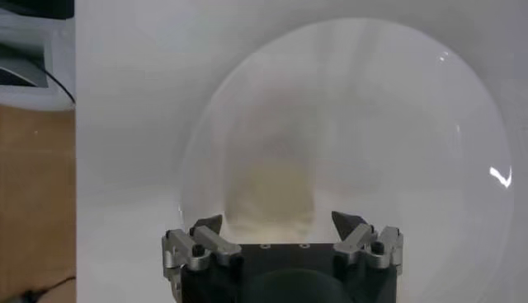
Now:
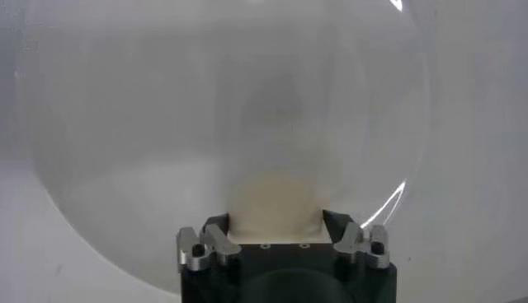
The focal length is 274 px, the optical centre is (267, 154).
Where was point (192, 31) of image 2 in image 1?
[313, 132]
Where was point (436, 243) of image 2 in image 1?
out of view
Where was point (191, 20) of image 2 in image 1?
[314, 122]
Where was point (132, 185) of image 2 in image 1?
hidden
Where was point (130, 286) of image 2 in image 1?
out of view
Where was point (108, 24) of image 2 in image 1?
[250, 122]
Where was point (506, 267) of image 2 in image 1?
out of view
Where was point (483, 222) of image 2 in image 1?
out of view
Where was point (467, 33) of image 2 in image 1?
out of view
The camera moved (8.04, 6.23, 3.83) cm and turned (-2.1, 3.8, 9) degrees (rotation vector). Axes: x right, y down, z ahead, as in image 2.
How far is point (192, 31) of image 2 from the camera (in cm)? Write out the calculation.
Same point in image 1: (313, 132)
Lens distortion: small
With the camera's turn undone = (313, 132) rotated by (2.1, -3.8, -9) degrees = (290, 117)
Disparity in x = 290 - 192 = 98 px
Pixels from centre = 290 - 267 = 23 px
Depth = (focal length * move right - pixels from centre * move ahead) / disparity = (274 * 8.04 - 23 * 3.83) / 98 = (2202.96 - 88.09) / 98 = 2114.87 / 98 = 21.6 cm
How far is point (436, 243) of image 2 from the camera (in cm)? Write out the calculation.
Same point in image 1: out of view, so can't triangulate
Depth by eye ~ 29.7 cm
